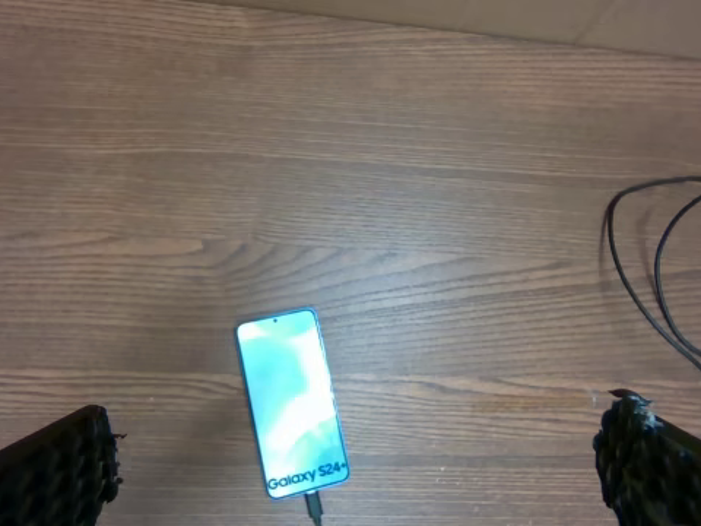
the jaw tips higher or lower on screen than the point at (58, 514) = higher
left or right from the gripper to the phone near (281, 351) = left
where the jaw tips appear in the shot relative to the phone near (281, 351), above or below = below
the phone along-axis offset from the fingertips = 28.3 centimetres
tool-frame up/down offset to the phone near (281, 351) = 19.0 centimetres down
